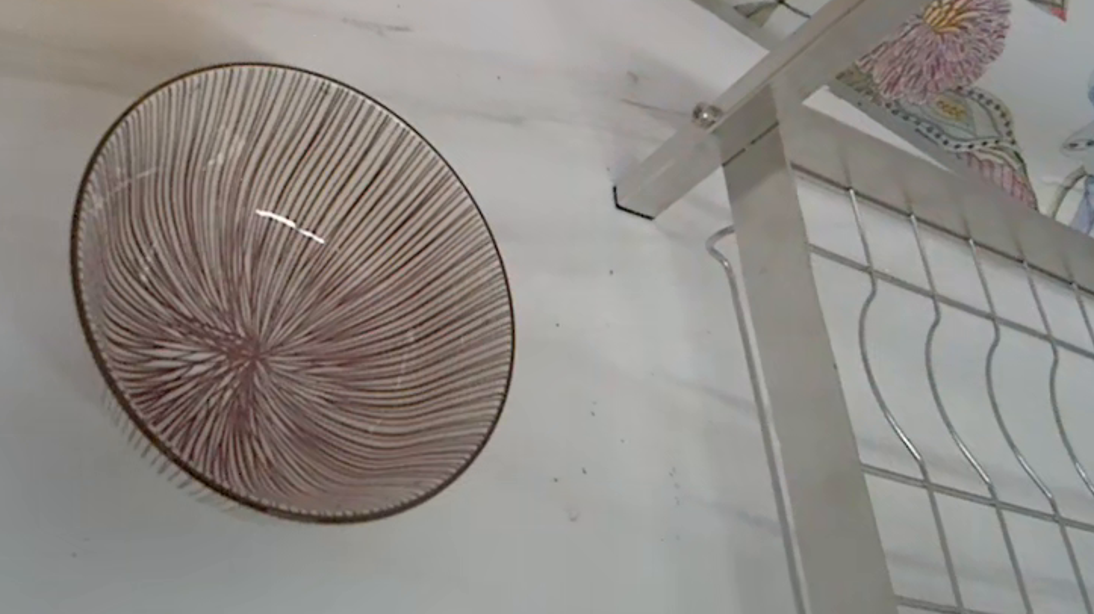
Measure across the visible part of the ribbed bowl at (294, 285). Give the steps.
Actual size ≈ 10.5 cm
Edges: (109, 384), (473, 202)
Apparent size = sqrt((473 - 109)^2 + (384 - 202)^2) = 407 px
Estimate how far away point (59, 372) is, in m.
0.264
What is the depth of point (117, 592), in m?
0.246
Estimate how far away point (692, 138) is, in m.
0.385
